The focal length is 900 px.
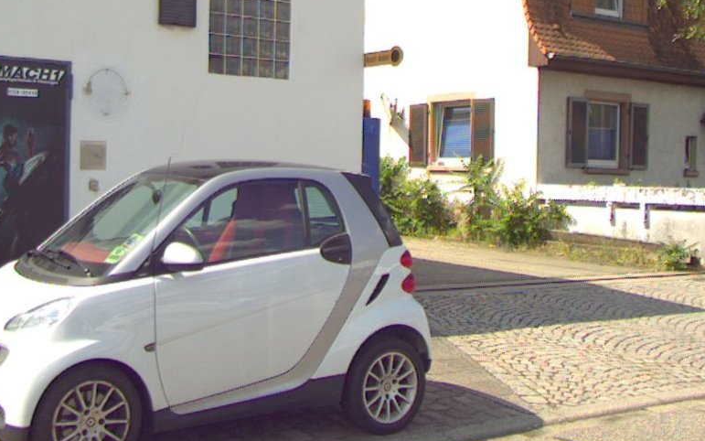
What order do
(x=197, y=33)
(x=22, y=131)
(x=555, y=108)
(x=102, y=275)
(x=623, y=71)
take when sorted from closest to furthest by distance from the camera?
1. (x=102, y=275)
2. (x=22, y=131)
3. (x=197, y=33)
4. (x=555, y=108)
5. (x=623, y=71)

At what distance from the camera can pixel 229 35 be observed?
9.10m

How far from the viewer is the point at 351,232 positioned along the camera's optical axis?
5394 millimetres

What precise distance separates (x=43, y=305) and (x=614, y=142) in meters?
17.7

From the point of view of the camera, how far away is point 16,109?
7680 millimetres

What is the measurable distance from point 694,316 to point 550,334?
2.15m

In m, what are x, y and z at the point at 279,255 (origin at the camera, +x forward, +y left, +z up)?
(5.07, 0.42, -0.19)

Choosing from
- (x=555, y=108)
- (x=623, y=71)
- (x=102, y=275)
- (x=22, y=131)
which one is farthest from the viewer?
(x=623, y=71)

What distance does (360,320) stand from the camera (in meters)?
5.37

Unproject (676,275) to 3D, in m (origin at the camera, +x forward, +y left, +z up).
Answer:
(13.38, -4.43, -0.72)

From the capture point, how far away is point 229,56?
9071 mm

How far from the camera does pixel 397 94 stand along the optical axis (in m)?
21.7

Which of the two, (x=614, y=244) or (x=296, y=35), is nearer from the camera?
(x=296, y=35)

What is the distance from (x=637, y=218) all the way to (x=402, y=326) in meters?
11.8

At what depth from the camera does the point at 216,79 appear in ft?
29.4

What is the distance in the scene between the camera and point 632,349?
8132mm

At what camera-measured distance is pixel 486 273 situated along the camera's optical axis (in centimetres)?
1264

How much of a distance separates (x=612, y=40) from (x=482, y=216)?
4.47 meters

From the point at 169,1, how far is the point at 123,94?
3.35 feet

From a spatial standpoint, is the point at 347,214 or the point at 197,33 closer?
the point at 347,214

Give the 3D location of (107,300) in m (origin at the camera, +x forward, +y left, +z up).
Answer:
(4.49, 1.25, -0.39)

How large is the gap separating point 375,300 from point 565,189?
1308cm

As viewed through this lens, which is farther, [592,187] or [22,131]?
[592,187]
